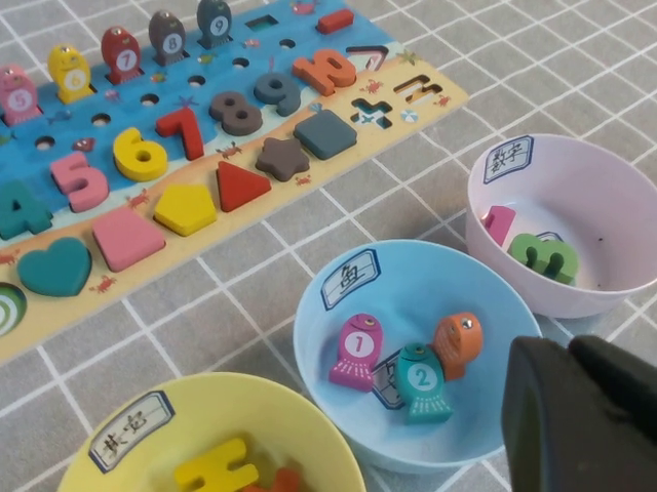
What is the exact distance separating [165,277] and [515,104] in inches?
11.74

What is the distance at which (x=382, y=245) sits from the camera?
1.075ft

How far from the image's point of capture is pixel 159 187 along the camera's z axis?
388 mm

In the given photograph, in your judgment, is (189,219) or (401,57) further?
(401,57)

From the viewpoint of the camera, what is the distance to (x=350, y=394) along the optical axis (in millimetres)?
319

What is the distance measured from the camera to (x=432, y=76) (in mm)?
495

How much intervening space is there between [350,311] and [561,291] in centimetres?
11.0

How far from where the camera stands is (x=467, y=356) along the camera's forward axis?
1.015ft

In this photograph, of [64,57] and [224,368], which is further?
[64,57]

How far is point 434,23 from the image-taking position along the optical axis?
0.542m

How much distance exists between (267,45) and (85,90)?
14.4 centimetres

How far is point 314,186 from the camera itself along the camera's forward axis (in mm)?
410

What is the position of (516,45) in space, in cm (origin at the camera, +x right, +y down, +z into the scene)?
(15.8, -17.6, 53.3)

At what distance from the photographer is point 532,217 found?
40.6 centimetres

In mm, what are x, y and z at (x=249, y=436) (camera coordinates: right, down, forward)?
(-37, 84, 288)

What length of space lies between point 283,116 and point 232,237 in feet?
0.384

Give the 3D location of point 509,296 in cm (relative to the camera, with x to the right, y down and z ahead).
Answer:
(9.0, 2.2, 31.5)

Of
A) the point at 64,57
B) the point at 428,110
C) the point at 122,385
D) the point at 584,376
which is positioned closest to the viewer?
the point at 584,376

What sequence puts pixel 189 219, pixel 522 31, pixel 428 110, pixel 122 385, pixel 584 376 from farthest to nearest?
pixel 522 31
pixel 428 110
pixel 189 219
pixel 122 385
pixel 584 376

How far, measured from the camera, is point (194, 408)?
0.277 meters

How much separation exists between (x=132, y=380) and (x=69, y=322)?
47mm

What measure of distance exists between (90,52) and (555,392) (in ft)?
1.526

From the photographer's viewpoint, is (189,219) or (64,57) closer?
(189,219)
